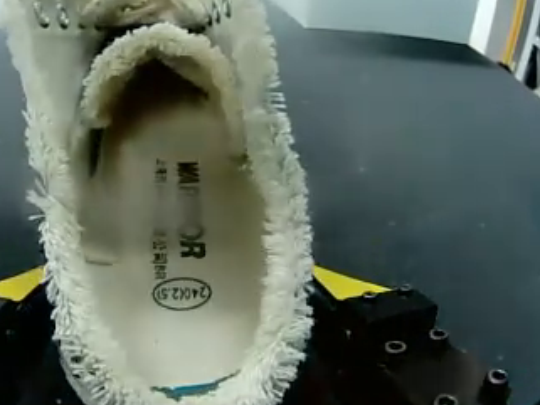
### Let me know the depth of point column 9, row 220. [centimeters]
Point column 9, row 220 sits about 12.9 cm away.

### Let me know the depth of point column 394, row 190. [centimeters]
Point column 394, row 190 sits about 18.6 cm away.

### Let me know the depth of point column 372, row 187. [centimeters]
Point column 372, row 187 sits about 18.5 cm away.

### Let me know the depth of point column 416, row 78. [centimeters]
Point column 416, row 78 sits about 30.8 cm away.

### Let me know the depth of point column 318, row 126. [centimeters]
Point column 318, row 126 sits about 22.0 cm away.

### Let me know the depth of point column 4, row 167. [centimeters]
Point column 4, row 167 sits about 15.2 cm away.

